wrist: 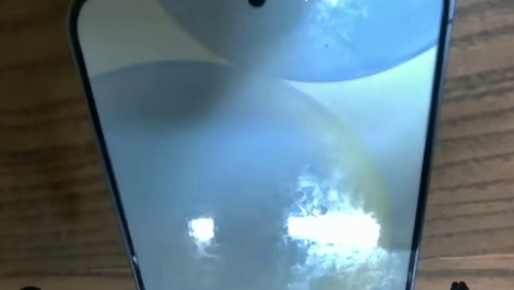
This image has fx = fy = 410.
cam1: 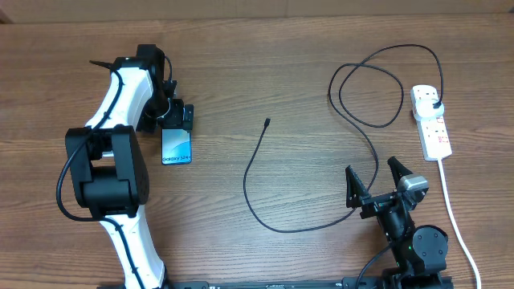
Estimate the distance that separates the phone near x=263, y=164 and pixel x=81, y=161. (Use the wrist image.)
0.05 m.

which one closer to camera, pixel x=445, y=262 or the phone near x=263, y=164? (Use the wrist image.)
The phone near x=263, y=164.

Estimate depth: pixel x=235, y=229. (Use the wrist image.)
0.10 m.

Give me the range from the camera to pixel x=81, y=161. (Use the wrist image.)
0.10 m.

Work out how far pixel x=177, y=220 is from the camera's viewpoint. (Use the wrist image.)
0.10 m.

